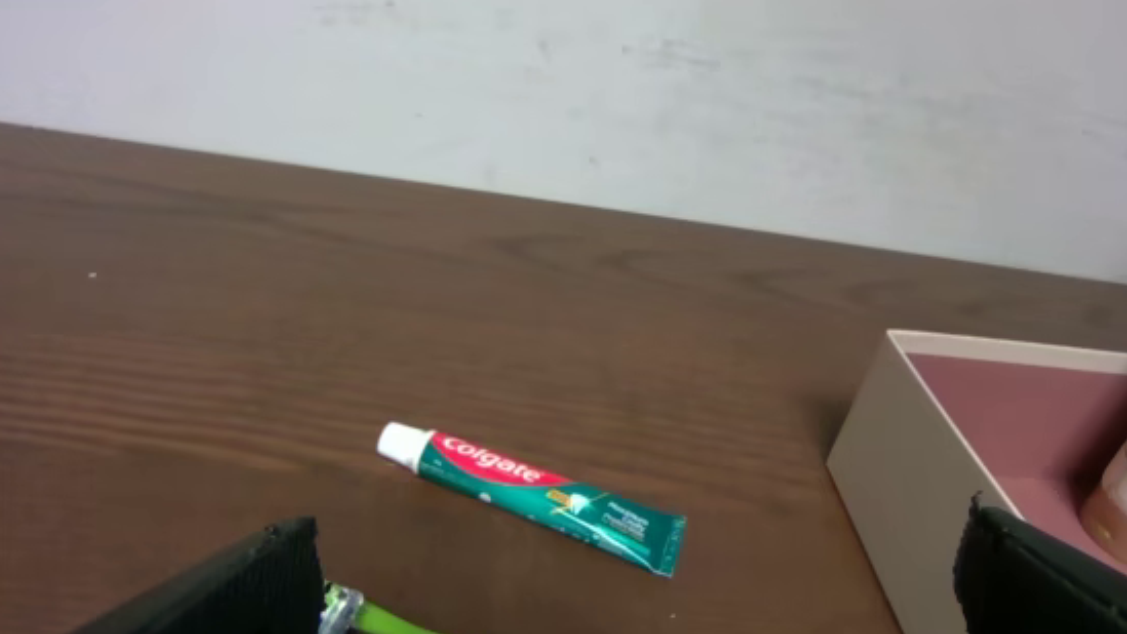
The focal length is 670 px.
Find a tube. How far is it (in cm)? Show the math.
Location: (569, 505)
Endpoints: (378, 443), (678, 548)
Size in the image = √((678 - 378)² + (548 - 443)²) = 318 px
Real size ≈ 14.6 cm
Depth = focal length × real size / size in the image = 670 × 14.6 / 318 = 30.8 cm
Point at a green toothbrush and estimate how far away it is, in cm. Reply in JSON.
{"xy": [378, 626], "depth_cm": 24.2}
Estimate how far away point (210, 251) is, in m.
0.44
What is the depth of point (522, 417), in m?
0.36
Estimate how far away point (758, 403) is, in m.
0.41
